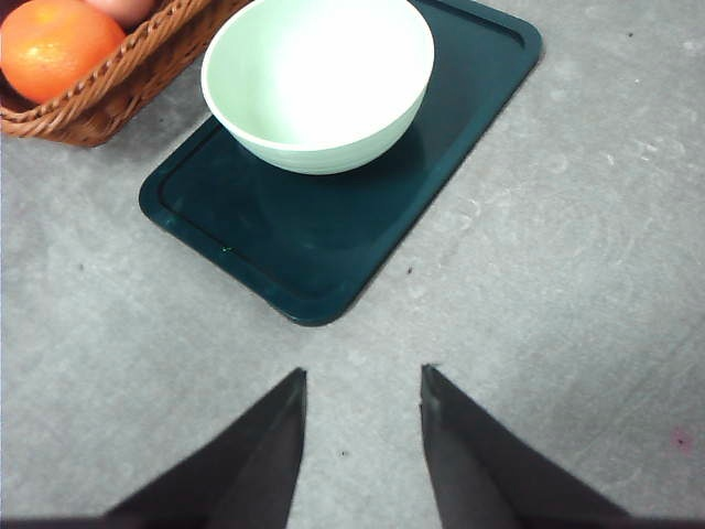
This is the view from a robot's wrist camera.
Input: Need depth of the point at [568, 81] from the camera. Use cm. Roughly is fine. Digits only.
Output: 34
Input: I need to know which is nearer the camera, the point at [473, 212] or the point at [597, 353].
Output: point at [597, 353]
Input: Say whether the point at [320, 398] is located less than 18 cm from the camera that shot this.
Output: No.
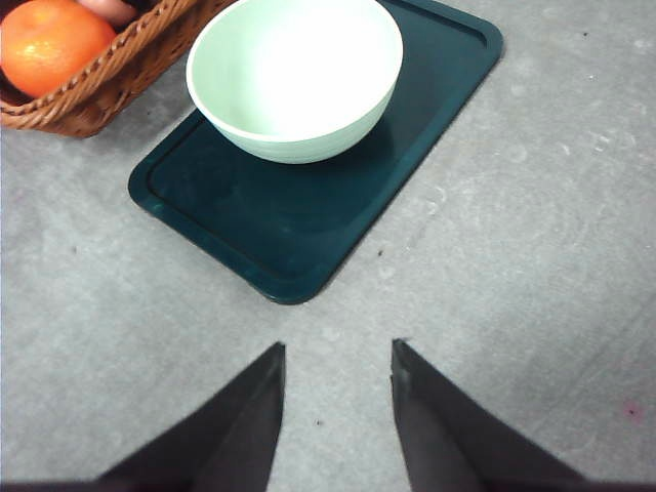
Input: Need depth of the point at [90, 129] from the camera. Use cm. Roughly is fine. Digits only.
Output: 35
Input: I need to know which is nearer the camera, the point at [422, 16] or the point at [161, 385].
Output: point at [161, 385]
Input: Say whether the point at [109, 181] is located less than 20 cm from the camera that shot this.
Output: No.
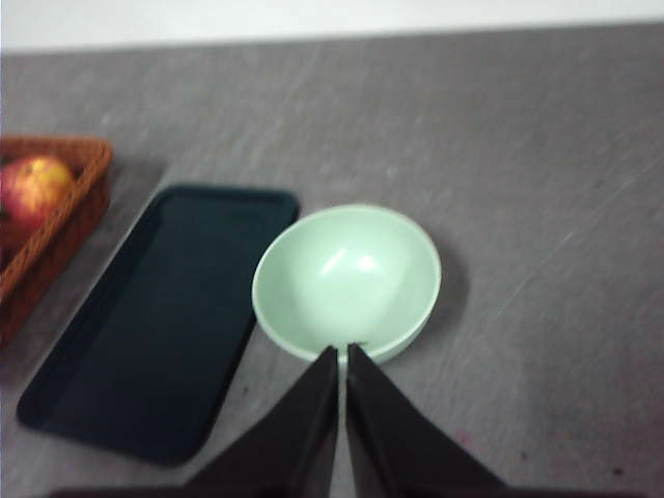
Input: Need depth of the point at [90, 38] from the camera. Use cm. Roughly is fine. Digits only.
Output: 79
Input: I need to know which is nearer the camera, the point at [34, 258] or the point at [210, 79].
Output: point at [34, 258]
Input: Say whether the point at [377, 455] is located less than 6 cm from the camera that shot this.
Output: No.
